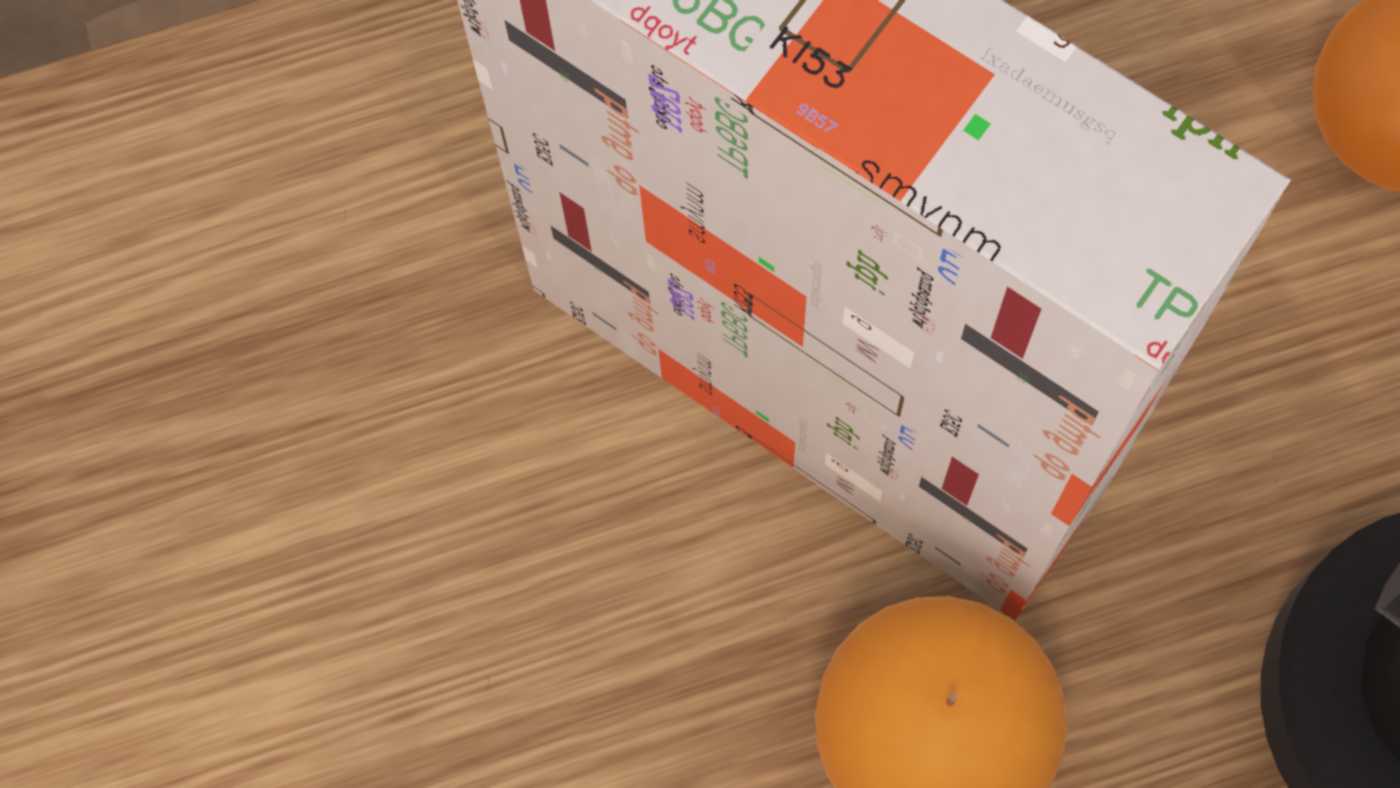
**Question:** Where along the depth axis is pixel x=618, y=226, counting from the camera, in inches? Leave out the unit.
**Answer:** 26.3

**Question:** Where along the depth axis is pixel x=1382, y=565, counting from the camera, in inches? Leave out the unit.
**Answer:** 28.8

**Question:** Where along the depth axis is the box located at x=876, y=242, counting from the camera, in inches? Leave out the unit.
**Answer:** 21.4

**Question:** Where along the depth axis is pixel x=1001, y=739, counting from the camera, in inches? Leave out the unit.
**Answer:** 26.8

